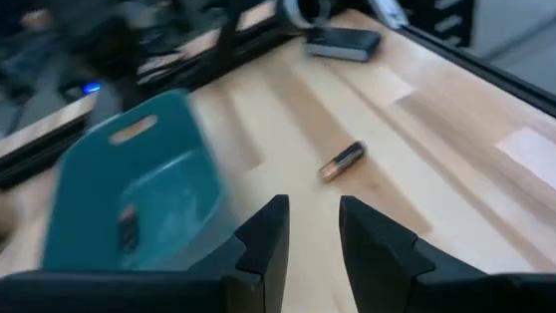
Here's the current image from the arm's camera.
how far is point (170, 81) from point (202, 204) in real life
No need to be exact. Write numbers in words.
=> Two hundred seventy-one millimetres
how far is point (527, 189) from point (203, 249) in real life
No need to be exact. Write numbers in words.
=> Two hundred forty-three millimetres
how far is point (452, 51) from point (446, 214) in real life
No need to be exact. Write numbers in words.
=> Two hundred thirty-three millimetres
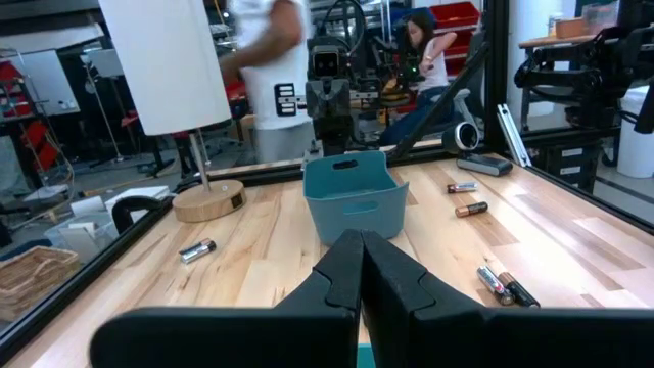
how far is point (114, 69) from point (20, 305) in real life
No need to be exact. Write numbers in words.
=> Three thousand four hundred thirty-five millimetres
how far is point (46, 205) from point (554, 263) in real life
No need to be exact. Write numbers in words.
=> Five thousand two hundred seventy-two millimetres
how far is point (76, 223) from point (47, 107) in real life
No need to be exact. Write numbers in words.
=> Two thousand eight hundred fifty-nine millimetres
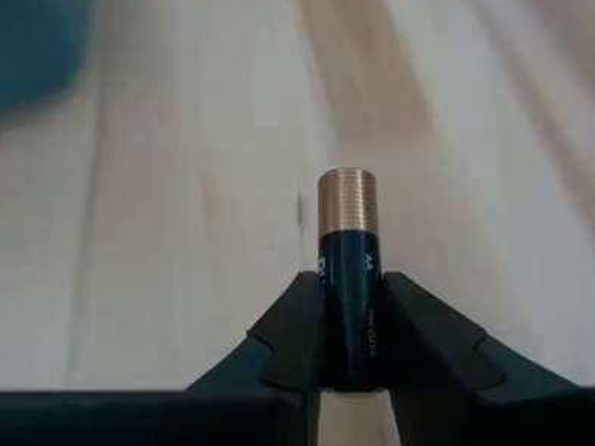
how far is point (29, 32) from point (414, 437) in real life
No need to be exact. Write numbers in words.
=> One hundred ninety-two millimetres
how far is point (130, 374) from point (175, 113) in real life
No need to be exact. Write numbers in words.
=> One hundred seven millimetres
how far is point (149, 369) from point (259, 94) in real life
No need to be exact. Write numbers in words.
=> One hundred eighteen millimetres
